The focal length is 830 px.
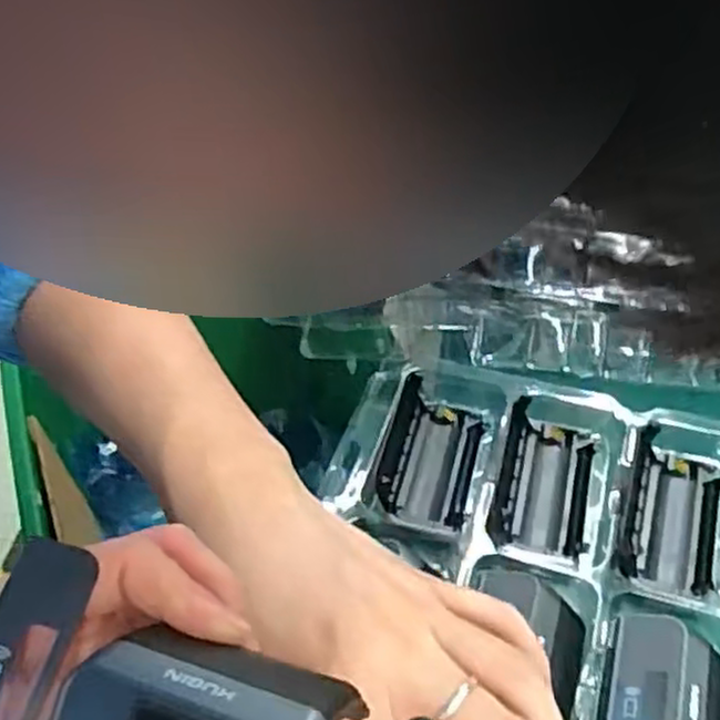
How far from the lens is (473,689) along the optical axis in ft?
0.875

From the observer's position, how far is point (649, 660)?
31.9 cm

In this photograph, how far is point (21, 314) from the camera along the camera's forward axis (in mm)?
381

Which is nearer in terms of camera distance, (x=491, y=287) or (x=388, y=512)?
(x=388, y=512)

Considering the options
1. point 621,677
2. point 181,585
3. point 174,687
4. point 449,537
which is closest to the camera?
point 174,687

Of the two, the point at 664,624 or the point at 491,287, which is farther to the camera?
the point at 491,287

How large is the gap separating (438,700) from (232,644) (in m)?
0.079

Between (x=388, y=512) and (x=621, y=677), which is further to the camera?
(x=388, y=512)

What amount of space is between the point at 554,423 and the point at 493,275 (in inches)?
3.31

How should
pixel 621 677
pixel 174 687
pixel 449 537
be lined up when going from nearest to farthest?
pixel 174 687 → pixel 621 677 → pixel 449 537

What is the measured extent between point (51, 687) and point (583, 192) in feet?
1.000

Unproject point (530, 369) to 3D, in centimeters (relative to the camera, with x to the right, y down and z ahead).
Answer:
(9.3, 0.5, 45.2)

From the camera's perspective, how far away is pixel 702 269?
1.370 feet

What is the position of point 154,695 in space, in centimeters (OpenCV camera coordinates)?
(-5.1, 8.3, 20.2)

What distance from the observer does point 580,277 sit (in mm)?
425

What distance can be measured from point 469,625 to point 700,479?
6.62 inches

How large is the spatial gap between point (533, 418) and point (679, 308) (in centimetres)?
9.4

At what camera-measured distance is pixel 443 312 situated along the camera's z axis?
1.544ft

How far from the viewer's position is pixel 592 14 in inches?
11.78

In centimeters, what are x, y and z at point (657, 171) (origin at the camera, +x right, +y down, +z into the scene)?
(13.6, -8.6, 37.9)

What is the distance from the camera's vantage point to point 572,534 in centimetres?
37.8

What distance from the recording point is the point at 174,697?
201 millimetres

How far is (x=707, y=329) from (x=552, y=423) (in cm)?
10.1
